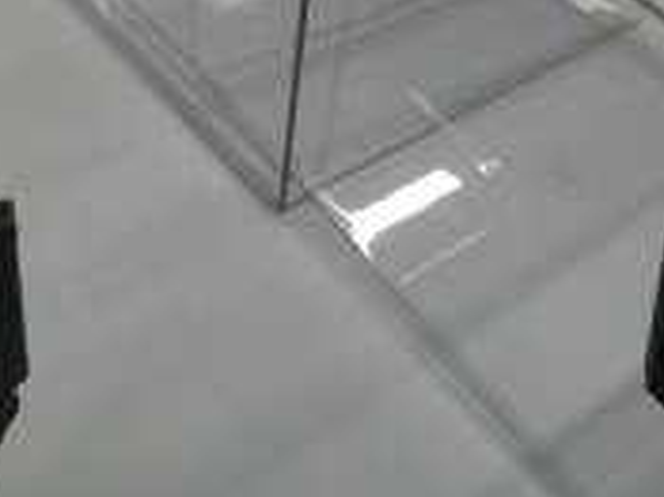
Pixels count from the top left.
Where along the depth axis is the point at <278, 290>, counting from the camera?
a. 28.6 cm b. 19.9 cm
b
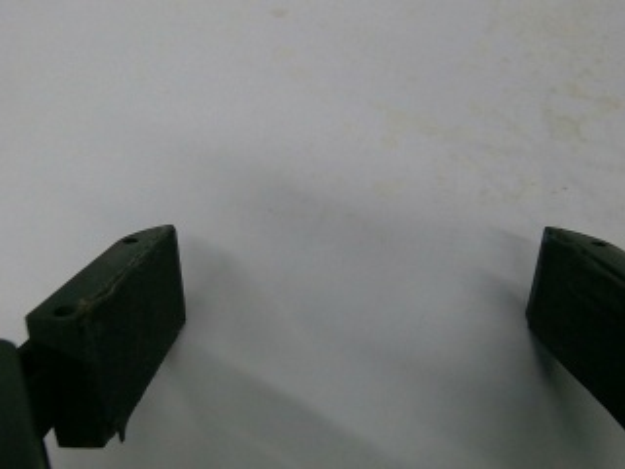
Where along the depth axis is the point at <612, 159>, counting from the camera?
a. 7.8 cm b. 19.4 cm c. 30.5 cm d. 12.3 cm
d
